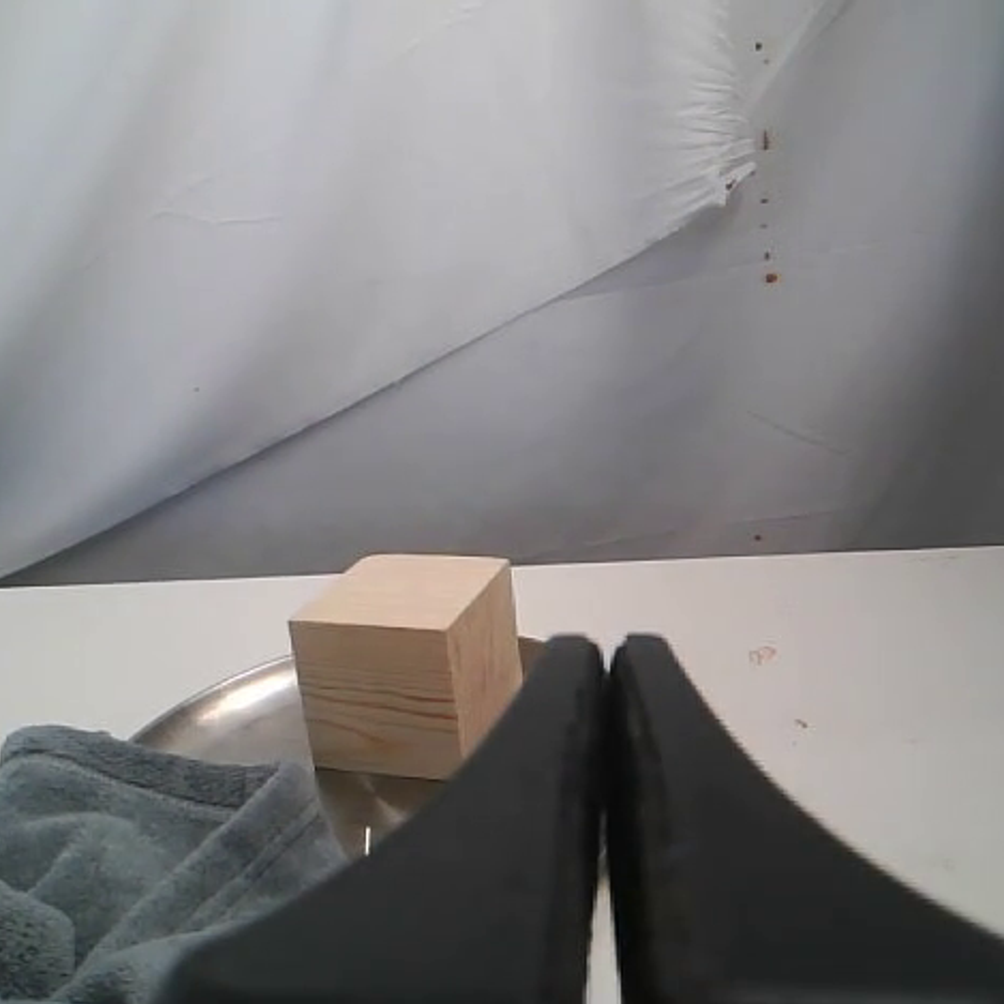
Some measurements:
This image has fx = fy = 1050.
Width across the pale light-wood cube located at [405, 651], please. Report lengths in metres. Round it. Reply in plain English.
Around 0.11 m, I'd say.
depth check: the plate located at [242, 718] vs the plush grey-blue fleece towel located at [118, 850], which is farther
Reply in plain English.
The plate.
